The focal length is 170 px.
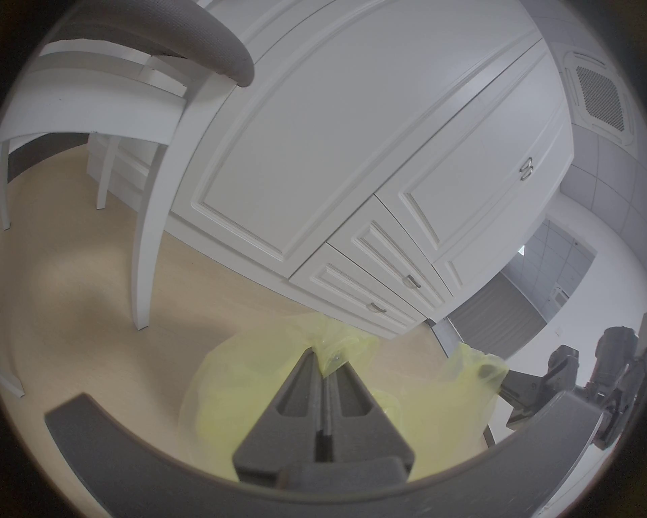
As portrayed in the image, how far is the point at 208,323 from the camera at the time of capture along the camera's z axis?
0.349m

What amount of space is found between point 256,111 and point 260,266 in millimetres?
410

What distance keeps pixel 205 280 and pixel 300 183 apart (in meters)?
0.357

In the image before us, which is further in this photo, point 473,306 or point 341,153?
point 473,306

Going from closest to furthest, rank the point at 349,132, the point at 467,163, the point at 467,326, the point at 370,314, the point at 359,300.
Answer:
the point at 349,132, the point at 467,163, the point at 359,300, the point at 370,314, the point at 467,326

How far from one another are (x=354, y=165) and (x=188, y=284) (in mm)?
501

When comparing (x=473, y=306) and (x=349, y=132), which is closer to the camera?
(x=349, y=132)

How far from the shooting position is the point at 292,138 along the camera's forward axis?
325mm

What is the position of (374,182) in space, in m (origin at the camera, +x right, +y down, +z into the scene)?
(0.128, -0.191, 0.405)

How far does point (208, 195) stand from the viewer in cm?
36.5

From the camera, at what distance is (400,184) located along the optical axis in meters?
0.414

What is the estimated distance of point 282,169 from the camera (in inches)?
14.23

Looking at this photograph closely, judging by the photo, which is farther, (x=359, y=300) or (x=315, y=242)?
(x=359, y=300)

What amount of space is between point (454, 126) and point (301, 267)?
597 millimetres

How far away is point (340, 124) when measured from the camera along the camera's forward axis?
0.317 metres

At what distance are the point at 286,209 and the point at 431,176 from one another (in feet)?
1.323

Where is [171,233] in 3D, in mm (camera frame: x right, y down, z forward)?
(-446, -76, 408)

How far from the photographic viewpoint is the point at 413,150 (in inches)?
14.24

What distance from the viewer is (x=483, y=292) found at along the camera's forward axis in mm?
4859

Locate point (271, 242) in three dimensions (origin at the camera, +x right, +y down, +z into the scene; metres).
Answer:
(-0.143, -0.046, 0.470)

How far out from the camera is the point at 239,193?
14.92 inches

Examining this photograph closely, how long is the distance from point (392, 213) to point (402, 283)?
312 millimetres

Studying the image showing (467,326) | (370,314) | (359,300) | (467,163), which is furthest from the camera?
(467,326)
